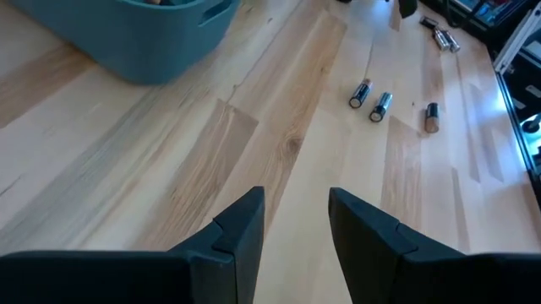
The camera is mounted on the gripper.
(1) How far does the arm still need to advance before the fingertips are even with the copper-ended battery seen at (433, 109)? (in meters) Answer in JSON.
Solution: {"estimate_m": 0.254}
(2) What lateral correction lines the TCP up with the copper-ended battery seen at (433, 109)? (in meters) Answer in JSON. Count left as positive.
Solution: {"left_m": -0.196}
